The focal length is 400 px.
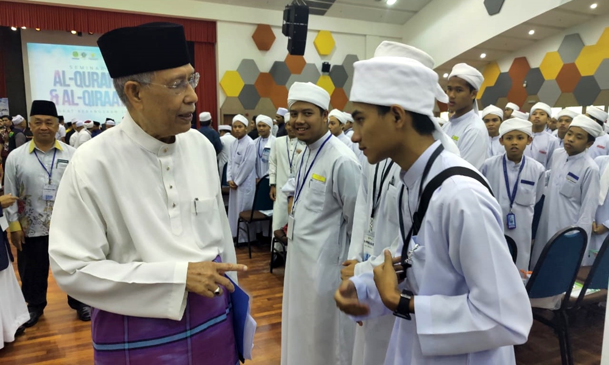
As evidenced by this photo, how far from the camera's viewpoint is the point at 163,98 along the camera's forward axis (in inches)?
47.7

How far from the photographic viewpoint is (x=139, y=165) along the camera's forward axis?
1246mm

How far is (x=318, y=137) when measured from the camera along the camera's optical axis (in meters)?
2.49

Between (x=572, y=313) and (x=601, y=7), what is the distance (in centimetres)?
859

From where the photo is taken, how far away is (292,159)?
16.6 ft

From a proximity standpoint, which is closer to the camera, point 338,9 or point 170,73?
point 170,73

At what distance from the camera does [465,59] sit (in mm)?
11938

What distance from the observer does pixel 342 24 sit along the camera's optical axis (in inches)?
497

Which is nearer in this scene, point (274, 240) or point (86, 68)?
point (274, 240)

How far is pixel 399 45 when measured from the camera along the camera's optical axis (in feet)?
4.85

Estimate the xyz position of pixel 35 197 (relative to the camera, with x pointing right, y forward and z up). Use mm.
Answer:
(-2193, 3225, -122)

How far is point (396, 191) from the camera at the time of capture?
1.60 metres

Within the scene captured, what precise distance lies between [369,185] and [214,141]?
5.04 meters

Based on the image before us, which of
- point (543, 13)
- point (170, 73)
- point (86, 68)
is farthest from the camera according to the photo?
point (86, 68)

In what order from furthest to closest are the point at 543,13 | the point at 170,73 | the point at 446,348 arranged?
the point at 543,13, the point at 170,73, the point at 446,348

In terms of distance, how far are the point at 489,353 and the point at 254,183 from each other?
16.4 ft

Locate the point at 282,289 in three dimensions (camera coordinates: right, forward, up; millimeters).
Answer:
(-230, 4086, -1104)

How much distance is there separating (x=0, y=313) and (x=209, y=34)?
9.73m

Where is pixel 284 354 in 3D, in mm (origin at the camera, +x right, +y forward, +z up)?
(-128, 2475, -1077)

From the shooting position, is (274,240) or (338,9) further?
(338,9)

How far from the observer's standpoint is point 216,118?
1158cm

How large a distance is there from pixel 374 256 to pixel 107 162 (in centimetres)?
110

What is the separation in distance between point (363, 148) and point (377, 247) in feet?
2.28
